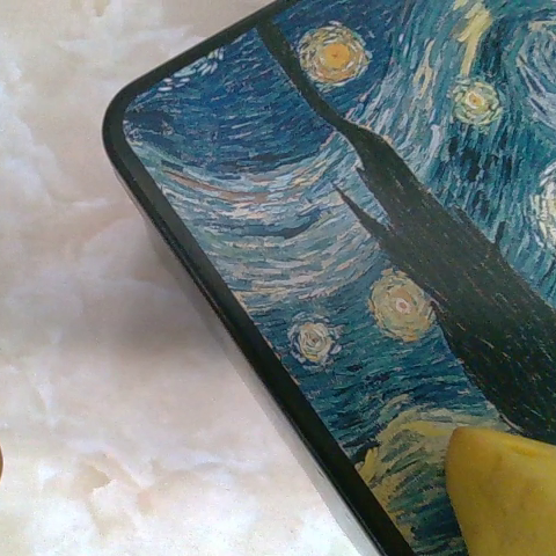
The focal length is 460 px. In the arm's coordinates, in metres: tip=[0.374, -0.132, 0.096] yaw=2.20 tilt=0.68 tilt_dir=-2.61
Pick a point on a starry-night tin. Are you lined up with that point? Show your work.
Starry-night tin: pixel (366, 174)
Going straight down, the gripper lands at: (204, 417)
Error right in the picture ≈ 0.033 m
Error up in the picture ≈ 0.060 m
Picture right, in the arm's axes = (cos(yaw), sin(yaw)) = (cos(2.20), sin(2.20)) = (-0.589, 0.808)
Picture up, in the arm's axes = (-sin(yaw), cos(yaw)) = (-0.808, -0.589)
Move = error right · picture right + error up · picture up = 0.033 · (-0.589, 0.808) + 0.060 · (-0.808, -0.589) = (-0.068, -0.009) m
New position = tip + move = (0.374, -0.132) + (-0.068, -0.009) = (0.306, -0.141) m
Length of the move = √((-0.068)² + (-0.009)²) = 0.069 m
Lined up (within 0.02 m)? 0.069 ≥ 0.02, so no
